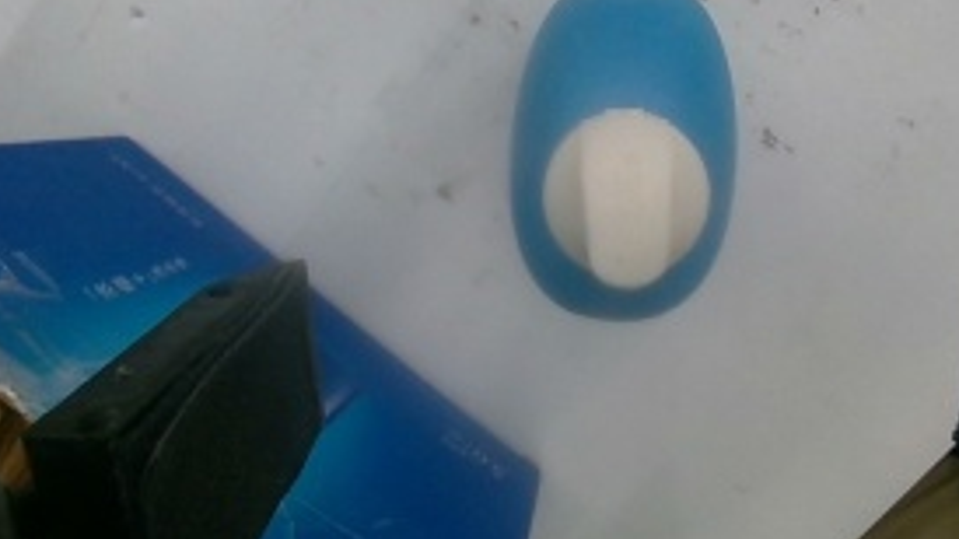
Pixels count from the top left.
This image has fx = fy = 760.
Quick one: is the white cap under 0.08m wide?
yes
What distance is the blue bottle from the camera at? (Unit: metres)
0.147
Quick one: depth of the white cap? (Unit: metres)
0.143
